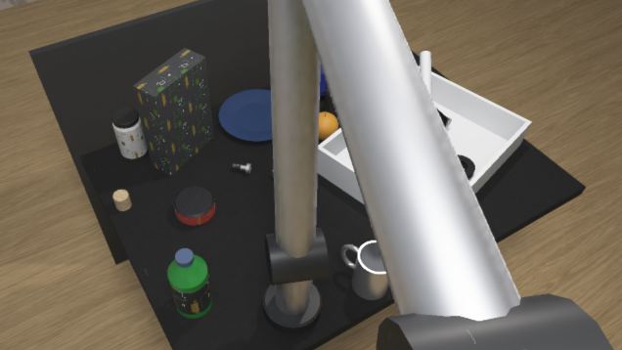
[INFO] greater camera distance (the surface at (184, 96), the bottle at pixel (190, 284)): surface at (184, 96)
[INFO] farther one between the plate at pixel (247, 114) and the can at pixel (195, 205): plate
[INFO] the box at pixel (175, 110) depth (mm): 1079
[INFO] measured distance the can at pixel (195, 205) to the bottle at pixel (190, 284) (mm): 244
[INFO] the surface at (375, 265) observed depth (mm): 1032
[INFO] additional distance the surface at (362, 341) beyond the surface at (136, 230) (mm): 615
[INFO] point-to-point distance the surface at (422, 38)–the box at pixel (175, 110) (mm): 2014
